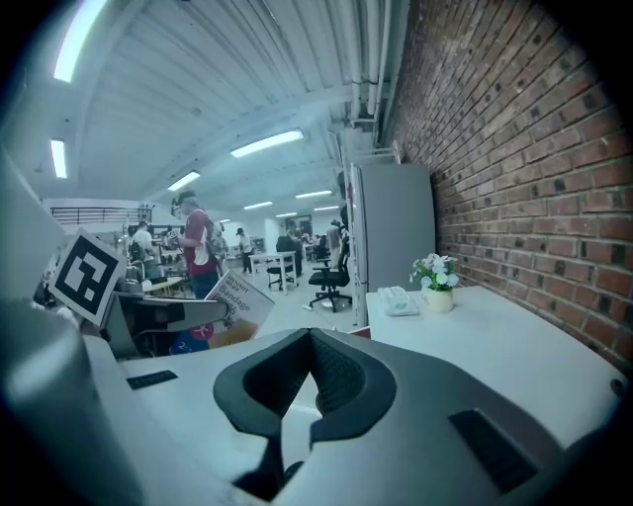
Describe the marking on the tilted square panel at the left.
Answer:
a black-and-white, blocky fiducial marker pattern
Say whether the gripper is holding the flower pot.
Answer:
no
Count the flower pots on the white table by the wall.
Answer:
one
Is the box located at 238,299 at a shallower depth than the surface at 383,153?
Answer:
yes
